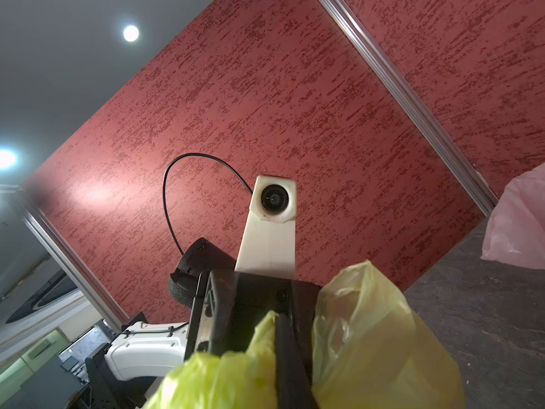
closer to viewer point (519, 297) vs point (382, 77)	point (519, 297)
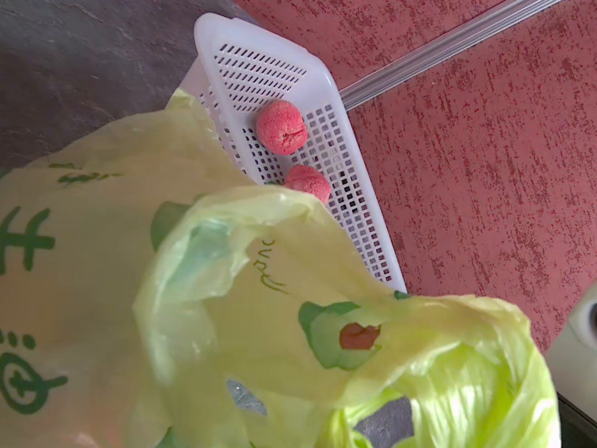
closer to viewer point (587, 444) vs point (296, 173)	point (587, 444)
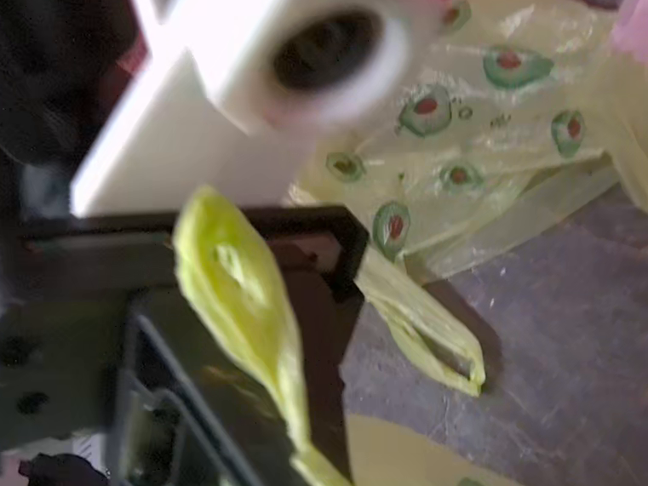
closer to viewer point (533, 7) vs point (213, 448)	point (213, 448)
